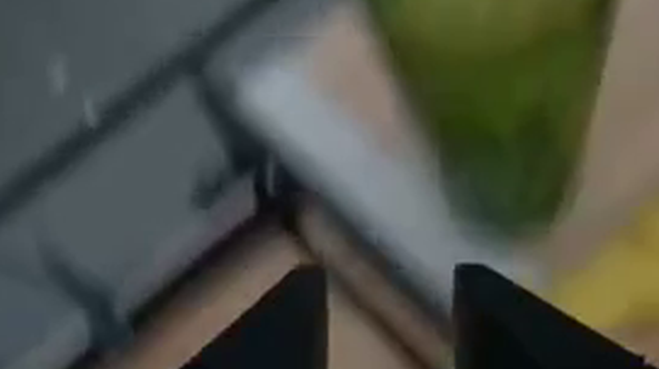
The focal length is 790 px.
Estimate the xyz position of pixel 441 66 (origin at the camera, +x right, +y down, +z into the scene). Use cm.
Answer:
(3.7, -3.9, 26.1)

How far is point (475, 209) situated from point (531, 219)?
0.99 inches

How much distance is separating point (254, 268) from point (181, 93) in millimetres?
1204

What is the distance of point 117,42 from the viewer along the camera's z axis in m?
1.856

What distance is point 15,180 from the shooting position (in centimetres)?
172.6

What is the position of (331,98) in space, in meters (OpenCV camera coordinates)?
(0.001, -0.045, 0.413)

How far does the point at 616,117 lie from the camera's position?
369 mm

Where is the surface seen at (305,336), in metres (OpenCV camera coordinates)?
(-0.003, 0.016, 0.084)

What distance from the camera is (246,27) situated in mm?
1774

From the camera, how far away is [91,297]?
0.533 metres

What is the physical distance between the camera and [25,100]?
1.842 m

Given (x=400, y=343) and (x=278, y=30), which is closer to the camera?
(x=400, y=343)

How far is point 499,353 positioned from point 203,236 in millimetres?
488

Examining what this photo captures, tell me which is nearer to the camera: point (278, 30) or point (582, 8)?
point (582, 8)

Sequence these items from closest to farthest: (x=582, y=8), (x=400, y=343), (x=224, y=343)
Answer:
(x=224, y=343) → (x=582, y=8) → (x=400, y=343)

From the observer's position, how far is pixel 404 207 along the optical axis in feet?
1.221

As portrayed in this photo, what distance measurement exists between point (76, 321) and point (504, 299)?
1.658 feet

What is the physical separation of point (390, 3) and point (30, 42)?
1.864 meters

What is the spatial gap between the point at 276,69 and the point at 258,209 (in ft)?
0.492

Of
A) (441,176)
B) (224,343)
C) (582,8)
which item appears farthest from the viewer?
(441,176)

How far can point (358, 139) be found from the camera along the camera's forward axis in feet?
1.302

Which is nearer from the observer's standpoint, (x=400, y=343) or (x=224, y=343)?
(x=224, y=343)

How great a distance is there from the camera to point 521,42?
0.249 m
